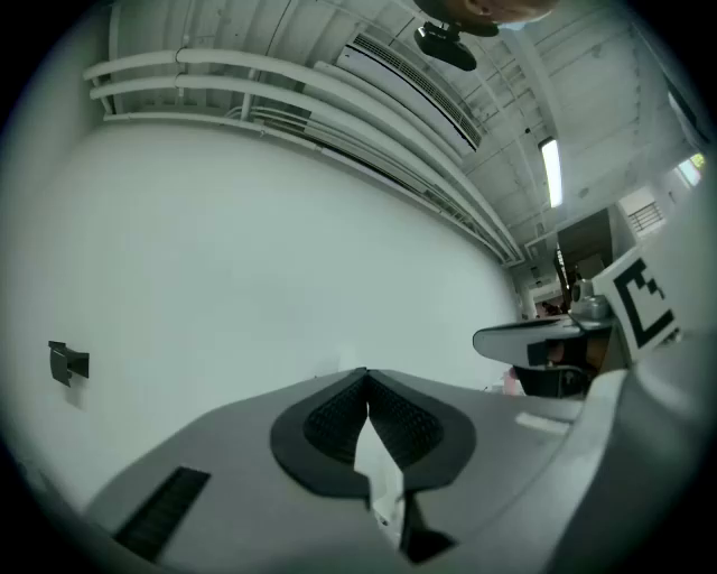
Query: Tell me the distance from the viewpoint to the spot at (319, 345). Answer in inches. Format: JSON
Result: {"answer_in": 27.4}
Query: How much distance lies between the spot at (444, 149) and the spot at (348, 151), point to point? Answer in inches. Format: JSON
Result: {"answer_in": 31.2}
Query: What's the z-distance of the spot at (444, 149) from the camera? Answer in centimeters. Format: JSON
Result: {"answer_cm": 109.6}
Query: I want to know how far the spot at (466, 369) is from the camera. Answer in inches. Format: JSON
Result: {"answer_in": 49.8}
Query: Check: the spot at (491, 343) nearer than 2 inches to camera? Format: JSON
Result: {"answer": false}
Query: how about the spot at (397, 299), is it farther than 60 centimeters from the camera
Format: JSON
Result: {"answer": true}
